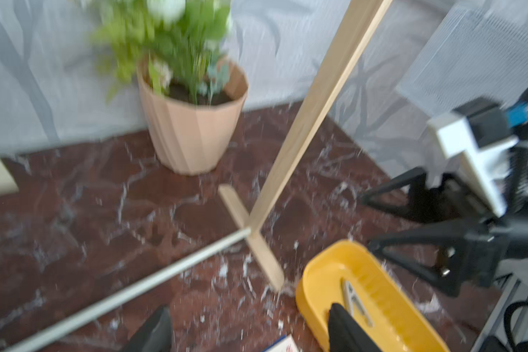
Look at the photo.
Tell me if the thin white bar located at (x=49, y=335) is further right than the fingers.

No.

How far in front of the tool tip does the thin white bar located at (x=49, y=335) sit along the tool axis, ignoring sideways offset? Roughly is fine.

0.13 m.

